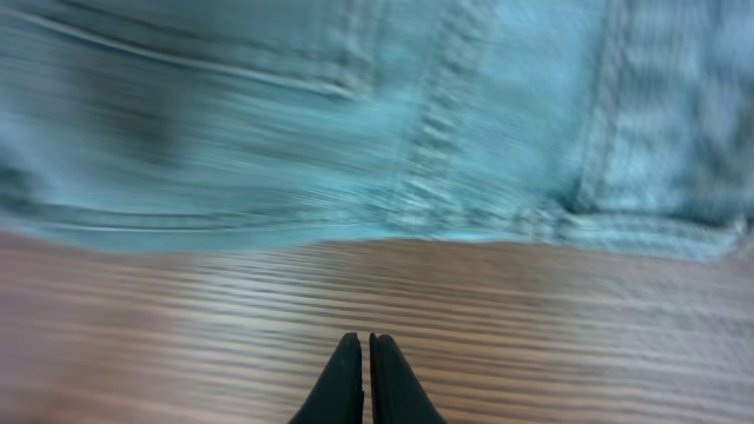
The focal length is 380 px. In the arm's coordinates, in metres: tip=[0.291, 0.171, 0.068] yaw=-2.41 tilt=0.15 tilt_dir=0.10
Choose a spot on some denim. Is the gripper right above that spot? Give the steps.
Denim: at (224, 124)
Going straight down, the gripper lands at: (396, 231)
Offset right in the image ~ -0.074 m
Offset up in the image ~ 0.045 m
Image right, in the arm's axes = (cos(yaw), sin(yaw)) = (cos(-2.41), sin(-2.41)) = (-0.744, -0.668)
Image up, in the arm's axes = (-sin(yaw), cos(yaw)) = (0.668, -0.744)
Move = offset right * image right + offset up * image up = -0.074 * (-0.744, -0.668) + 0.045 * (0.668, -0.744) = (0.085, 0.016) m
New position = tip + move = (0.291, 0.171) + (0.085, 0.016) = (0.376, 0.187) m
Length of the move = sqrt(0.085**2 + 0.016**2) = 0.086 m
Lined up (within 0.02 m)? 0.086 >= 0.02, so no
